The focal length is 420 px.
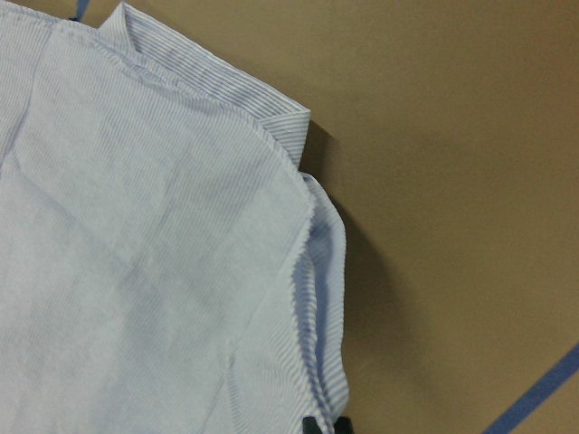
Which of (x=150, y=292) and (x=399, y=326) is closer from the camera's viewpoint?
(x=399, y=326)

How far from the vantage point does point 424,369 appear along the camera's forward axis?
0.249m

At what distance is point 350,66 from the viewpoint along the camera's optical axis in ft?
0.806

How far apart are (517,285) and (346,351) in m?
0.106

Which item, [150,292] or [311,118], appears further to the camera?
[150,292]

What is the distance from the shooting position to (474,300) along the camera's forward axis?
0.774 feet

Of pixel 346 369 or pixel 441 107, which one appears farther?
pixel 346 369

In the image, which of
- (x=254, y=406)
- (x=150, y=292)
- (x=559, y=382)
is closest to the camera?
(x=254, y=406)

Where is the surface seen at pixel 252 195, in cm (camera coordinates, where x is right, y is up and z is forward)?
(-2.3, 1.2, 25.1)

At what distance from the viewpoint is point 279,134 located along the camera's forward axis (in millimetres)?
243

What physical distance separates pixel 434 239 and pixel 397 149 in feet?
0.183

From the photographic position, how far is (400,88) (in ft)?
0.780

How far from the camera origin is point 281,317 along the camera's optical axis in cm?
19.0

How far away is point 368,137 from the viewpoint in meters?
0.246

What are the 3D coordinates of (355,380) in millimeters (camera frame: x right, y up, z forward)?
(41, -104, 263)

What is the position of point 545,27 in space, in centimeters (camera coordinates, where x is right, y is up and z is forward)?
(12.9, 9.5, 21.0)

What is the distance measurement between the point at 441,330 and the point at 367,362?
4.9cm

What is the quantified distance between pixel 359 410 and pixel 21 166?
0.999ft

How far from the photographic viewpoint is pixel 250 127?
0.245m

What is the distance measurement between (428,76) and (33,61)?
10.90 inches

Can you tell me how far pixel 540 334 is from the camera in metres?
0.227

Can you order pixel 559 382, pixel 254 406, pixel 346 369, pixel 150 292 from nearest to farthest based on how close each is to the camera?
pixel 254 406
pixel 559 382
pixel 346 369
pixel 150 292

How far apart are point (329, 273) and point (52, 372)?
0.262m
